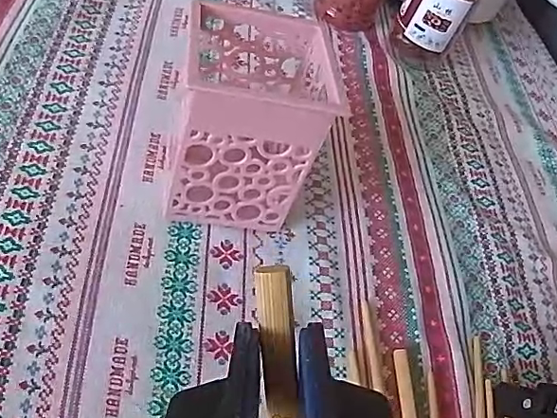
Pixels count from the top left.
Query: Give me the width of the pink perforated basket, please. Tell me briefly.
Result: That'd be about 7.3 centimetres.
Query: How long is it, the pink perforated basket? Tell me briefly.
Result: I'd say 12.3 centimetres.
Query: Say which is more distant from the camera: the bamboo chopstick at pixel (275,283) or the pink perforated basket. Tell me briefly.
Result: The pink perforated basket is further.
